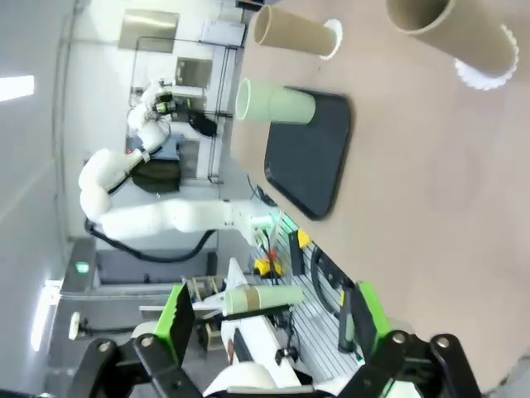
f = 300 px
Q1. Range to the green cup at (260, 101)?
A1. The green cup at (260, 101) sits about 22.1 inches away.

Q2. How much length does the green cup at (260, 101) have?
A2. My estimate is 6.8 inches.

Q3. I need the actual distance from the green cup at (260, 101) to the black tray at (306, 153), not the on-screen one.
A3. My estimate is 6.6 inches.

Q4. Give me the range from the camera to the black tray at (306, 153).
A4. Its depth is about 26.0 inches.

